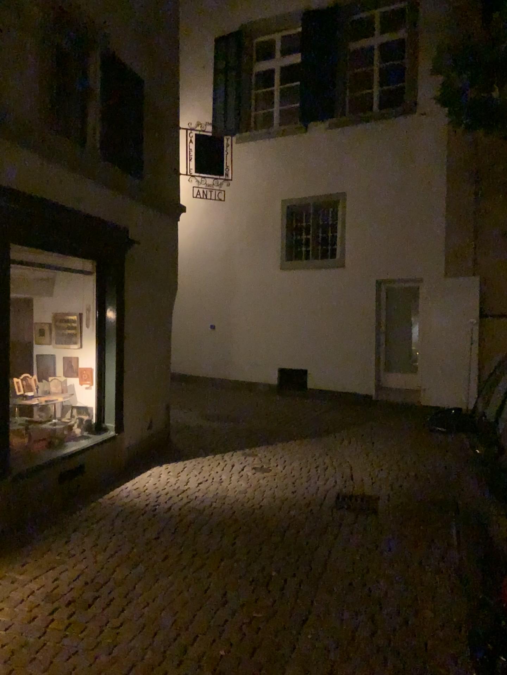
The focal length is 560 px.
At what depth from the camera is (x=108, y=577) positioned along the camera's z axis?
337cm

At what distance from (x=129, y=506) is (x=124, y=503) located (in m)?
0.07

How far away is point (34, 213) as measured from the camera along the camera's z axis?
4234 millimetres

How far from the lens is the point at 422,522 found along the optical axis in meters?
4.42

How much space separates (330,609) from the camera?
3137 mm

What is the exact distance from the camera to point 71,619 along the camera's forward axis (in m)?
2.91

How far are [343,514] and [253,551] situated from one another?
1.04 m

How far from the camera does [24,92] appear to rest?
402cm

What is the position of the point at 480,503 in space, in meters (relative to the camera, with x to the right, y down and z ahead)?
(0.88, 0.67, 2.16)

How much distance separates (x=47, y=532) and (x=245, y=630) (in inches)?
69.5

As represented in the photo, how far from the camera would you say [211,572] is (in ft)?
11.5

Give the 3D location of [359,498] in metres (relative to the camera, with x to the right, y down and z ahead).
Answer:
(0.94, 1.48, 4.96)

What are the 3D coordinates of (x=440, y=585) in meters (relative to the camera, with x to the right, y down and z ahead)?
(1.14, 1.55, 3.40)

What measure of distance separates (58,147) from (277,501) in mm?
3409

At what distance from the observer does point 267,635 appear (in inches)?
112

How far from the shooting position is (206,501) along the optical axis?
4.67 metres
